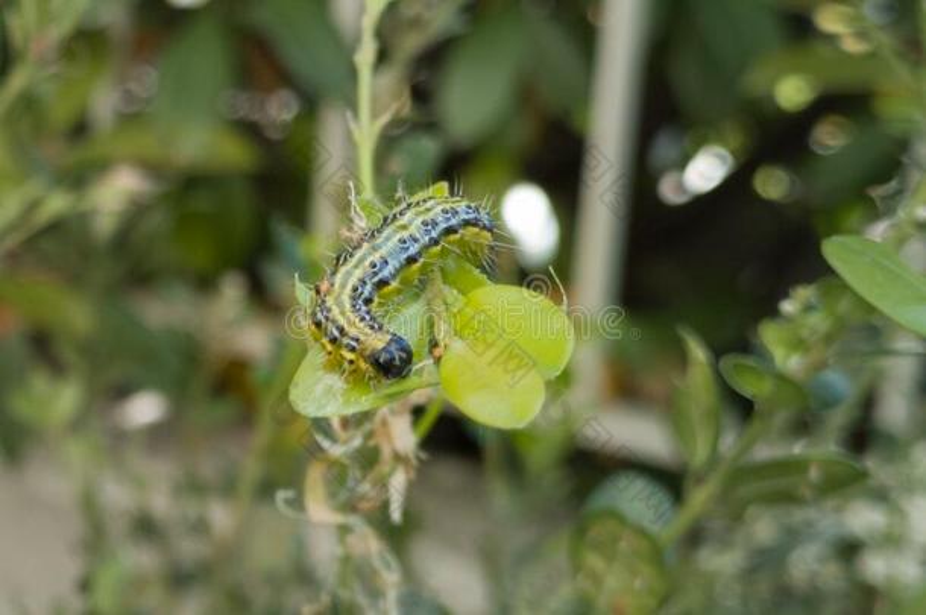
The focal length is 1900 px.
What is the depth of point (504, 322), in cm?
22.0
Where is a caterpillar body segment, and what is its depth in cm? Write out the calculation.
Position in the image: (389, 275)
Edges: (328, 354), (459, 198)
Apparent size = √((459 - 328)² + (354 - 198)²) = 204 px
Physical size ≈ 2.4 cm
Depth = focal length × physical size / apparent size = 1900 × 2.4 / 204 = 22.4 cm
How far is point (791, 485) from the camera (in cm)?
26.3
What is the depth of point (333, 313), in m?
0.222
